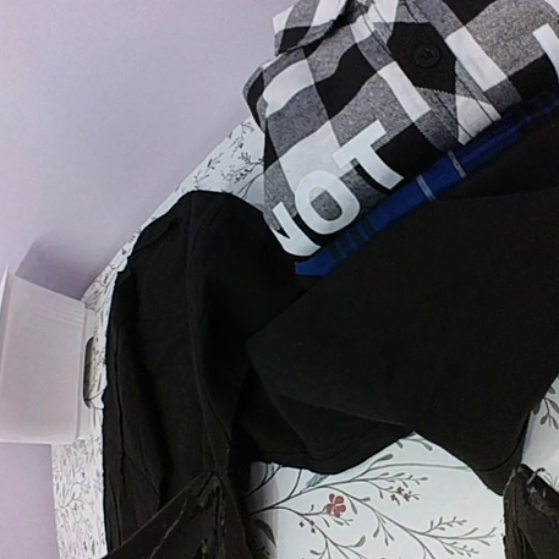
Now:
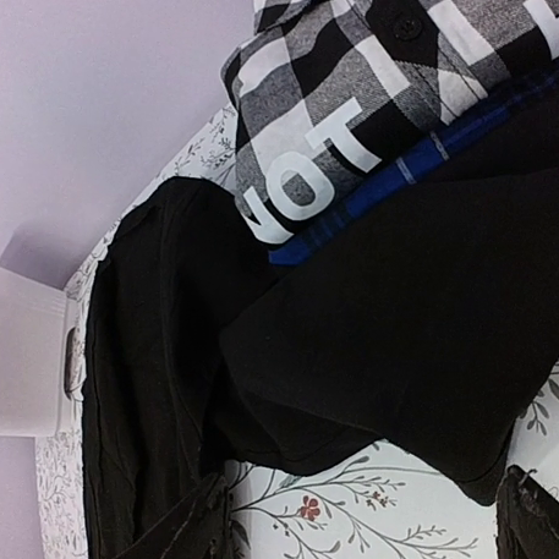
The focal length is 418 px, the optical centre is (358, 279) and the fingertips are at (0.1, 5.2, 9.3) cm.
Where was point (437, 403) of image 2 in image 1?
[462, 397]
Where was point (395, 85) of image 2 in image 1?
[416, 109]
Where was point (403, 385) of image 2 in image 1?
[431, 383]
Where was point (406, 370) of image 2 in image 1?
[433, 369]
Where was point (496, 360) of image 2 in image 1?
[513, 358]
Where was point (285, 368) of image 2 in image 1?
[319, 371]
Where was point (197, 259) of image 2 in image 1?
[225, 271]
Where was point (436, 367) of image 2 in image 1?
[460, 366]
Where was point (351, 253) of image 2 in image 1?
[379, 265]
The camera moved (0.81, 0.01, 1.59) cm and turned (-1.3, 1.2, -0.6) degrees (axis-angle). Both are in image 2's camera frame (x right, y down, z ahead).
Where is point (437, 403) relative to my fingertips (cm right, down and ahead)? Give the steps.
In image 1: (462, 397)
Lens distortion: too large to triangulate
Depth ≈ 12.7 cm
Right of the camera ≈ 2.5 cm
Down from the camera ≈ 3.9 cm
From the fingertips = (right, down, depth) - fingertips = (2.5, 3.9, 12.7) - (0.1, 5.2, 9.3) = (2.4, -1.3, 3.4) cm
Between the fingers? no
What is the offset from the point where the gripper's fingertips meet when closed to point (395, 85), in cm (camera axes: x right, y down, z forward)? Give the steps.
In image 1: (416, 109)
Lens distortion: too large to triangulate
Depth ≈ 16.1 cm
Right of the camera ≈ 1.6 cm
Down from the camera ≈ -8.1 cm
From the fingertips = (right, down, depth) - fingertips = (1.6, -8.1, 16.1) - (0.1, 5.2, 9.3) = (1.5, -13.3, 6.8) cm
Between the fingers? no
